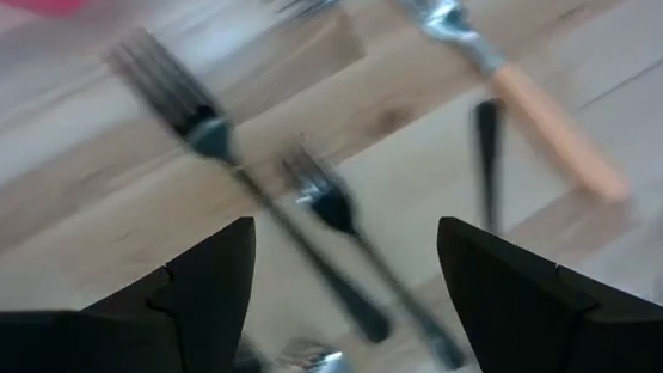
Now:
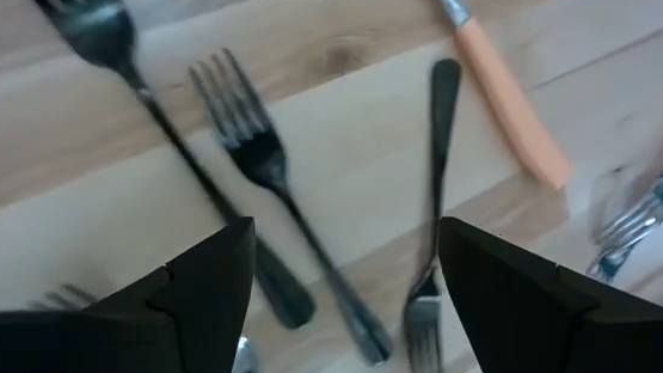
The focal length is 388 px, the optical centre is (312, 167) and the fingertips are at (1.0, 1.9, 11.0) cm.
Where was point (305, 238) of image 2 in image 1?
[377, 267]
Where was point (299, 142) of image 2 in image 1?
[367, 191]
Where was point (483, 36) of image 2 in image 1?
[520, 71]
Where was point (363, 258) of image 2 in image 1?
[433, 279]
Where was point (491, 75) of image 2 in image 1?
[529, 107]
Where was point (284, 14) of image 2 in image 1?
[340, 92]
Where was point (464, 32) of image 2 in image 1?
[499, 74]
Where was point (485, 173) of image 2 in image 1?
[540, 195]
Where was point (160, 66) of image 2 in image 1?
[252, 149]
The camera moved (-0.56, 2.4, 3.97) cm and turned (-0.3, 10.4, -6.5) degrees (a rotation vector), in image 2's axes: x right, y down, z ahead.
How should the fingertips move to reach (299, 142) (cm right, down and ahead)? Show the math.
Same point in image 1: (367, 191)
Lens distortion: small
Corrected for the turn = (367, 191) rotated by (0.3, -10.4, 6.5) degrees = (293, 191)
Disparity in y = 191 - 142 = 49 px
Pixels from centre = 191 - 167 = 24 px
Depth = (focal length × move down - pixels from centre × move ahead) / disparity = (388 × 2.4 - 24 × 3.97) / 49 = (931.2 - 95.28) / 49 = 835.92 / 49 = 17.1 cm
Right of the camera = (x - centre x) × depth / focal length = (299 - 312) × 17.1 / 388 = -0.6 cm
Down from the camera = (y - centre y) × depth / focal length = (142 - 167) × 17.1 / 388 = -1.1 cm
Offset = (right, down, depth) - fingertips = (-0.6, -1.1, 17.1) - (1.0, 1.9, 11.0) = (-1.6, -3.0, 6.1) cm
If I closed now, would that point be between the fingertips? no
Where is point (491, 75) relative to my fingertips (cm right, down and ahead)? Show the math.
Same point in image 1: (529, 107)
Lens distortion: small
Corrected for the turn = (529, 107) rotated by (0.3, -10.4, 6.5) degrees = (449, 129)
Disparity in y = 129 - 75 = 54 px
Pixels from centre = 129 - 167 = -38 px
Depth = (focal length × move down - pixels from centre × move ahead) / disparity = (388 × 2.4 - (-38) × 3.97) / 54 = (931.2 - (-150.86)) / 54 = 1082.06 / 54 = 20.0 cm
Right of the camera = (x - centre x) × depth / focal length = (491 - 312) × 20.0 / 388 = 9.2 cm
Down from the camera = (y - centre y) × depth / focal length = (75 - 167) × 20.0 / 388 = -4.7 cm
Offset = (right, down, depth) - fingertips = (9.2, -4.7, 20.0) - (1.0, 1.9, 11.0) = (8.2, -6.6, 9.0) cm
If I closed now, would that point be between the fingertips? no
